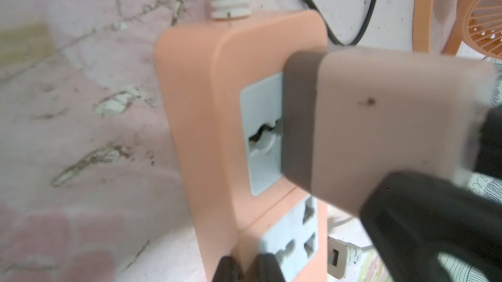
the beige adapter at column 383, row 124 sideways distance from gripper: right: 3 centimeters
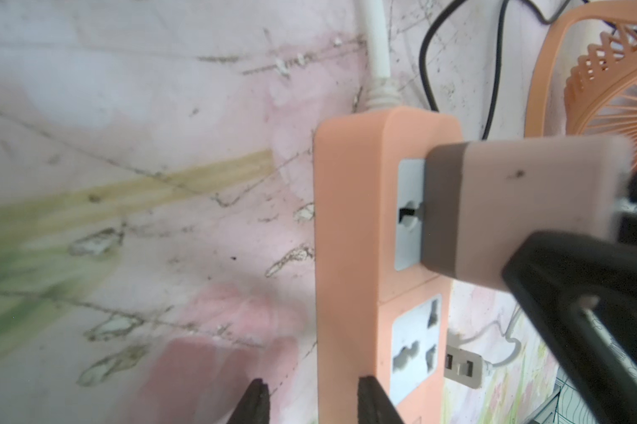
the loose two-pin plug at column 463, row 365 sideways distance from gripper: right: 9 centimeters
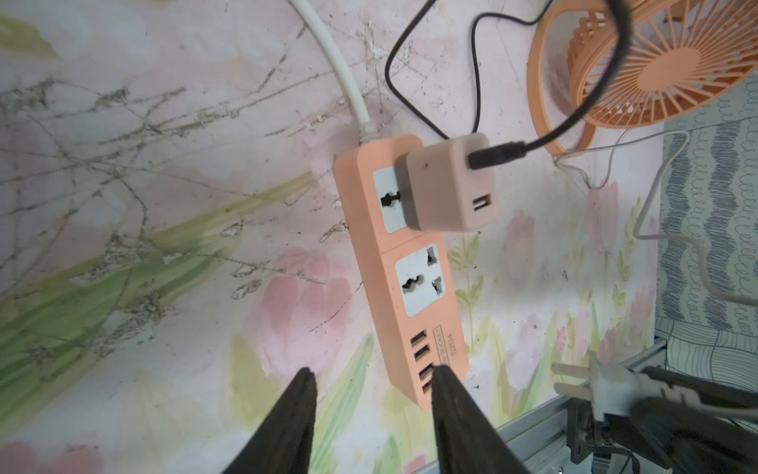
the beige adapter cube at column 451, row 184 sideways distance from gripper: right: 3 centimeters
